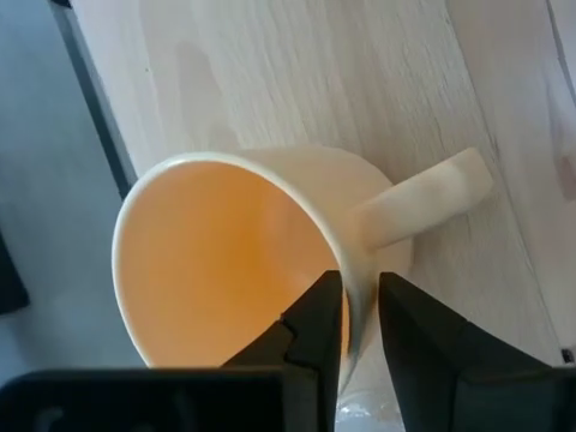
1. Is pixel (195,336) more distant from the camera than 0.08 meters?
yes
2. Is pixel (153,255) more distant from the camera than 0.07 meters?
yes
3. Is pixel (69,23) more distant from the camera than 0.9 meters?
yes
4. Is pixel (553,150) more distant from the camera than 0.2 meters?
yes
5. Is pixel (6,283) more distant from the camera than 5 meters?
no
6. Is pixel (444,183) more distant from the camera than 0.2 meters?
no
